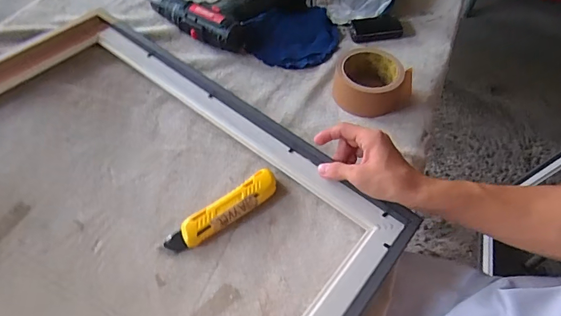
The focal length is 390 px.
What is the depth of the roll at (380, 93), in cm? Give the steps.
Opposite edges: (332, 82), (412, 82)
Actual size across the line of sight ≈ 11.4 cm
Size in pixels = 412 − 332 = 80 px
Depth = focal length × actual size ÷ size in pixels = 390 × 11.4 ÷ 80 = 55.6 cm
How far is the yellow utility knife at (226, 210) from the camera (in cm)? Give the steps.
Opposite edges: (165, 248), (274, 176)
Actual size across the line of sight ≈ 15.0 cm
Size in pixels = √((274 − 165)² + (248 − 176)²) = 131 px
Depth = focal length × actual size ÷ size in pixels = 390 × 15.0 ÷ 131 = 44.7 cm
